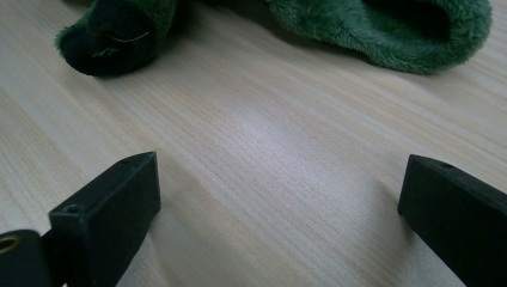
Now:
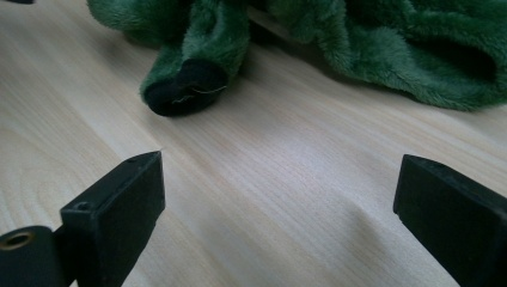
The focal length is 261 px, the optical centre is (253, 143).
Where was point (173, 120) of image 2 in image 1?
[103, 81]
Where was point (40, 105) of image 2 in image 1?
out of view
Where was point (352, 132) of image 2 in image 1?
[300, 94]
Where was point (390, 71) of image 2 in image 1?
[341, 27]
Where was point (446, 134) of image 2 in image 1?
[400, 97]
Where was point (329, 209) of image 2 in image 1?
[269, 175]
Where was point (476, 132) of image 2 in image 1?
[431, 95]
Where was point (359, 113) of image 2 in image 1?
[310, 75]
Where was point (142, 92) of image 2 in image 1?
[58, 43]
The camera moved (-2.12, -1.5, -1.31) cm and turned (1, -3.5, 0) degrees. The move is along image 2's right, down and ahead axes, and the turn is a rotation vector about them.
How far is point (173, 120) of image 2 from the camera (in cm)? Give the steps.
Match in image 1: (103, 81)
Lens distortion: small
With the camera's turn undone = (103, 81) rotated by (-1, 3.5, 0) degrees = (124, 88)
Parallax in x = 124 - 173 = -49 px
Pixels from centre = 124 - 253 = -129 px
Depth = (focal length * move right - pixels from centre * move ahead) / parallax = (261 * (-2.12) - (-129) * (-1.31)) / (-49) = (-553.32 - 168.99) / (-49) = -722.31 / (-49) = 14.7 cm
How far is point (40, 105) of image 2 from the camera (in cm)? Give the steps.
Match in image 1: out of view, so can't triangulate
Depth by eye ~ 15.6 cm
